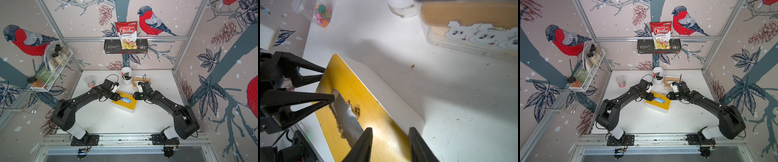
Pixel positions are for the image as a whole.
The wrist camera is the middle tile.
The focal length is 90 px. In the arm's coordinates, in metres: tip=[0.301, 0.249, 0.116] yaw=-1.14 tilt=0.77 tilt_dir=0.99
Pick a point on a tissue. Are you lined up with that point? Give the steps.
Tissue: at (346, 116)
Going straight down, the gripper lands at: (395, 127)
Offset right in the picture ≈ -0.087 m
Offset up in the picture ≈ 0.004 m
Picture right, in the arm's axes = (cos(yaw), sin(yaw)) = (cos(-1.14), sin(-1.14)) = (0.418, -0.909)
Picture up, in the arm's axes = (-sin(yaw), cos(yaw)) = (0.909, 0.418)
Move = offset right × picture right + offset up × picture up = -0.087 × (0.418, -0.909) + 0.004 × (0.909, 0.418) = (-0.033, 0.081) m
Target = tip + move = (0.301, 0.249) + (-0.033, 0.081) = (0.268, 0.330) m
Length of the move = √((-0.033)² + 0.081²) = 0.087 m
Lined up (within 0.02 m)? 0.087 ≥ 0.02, so no
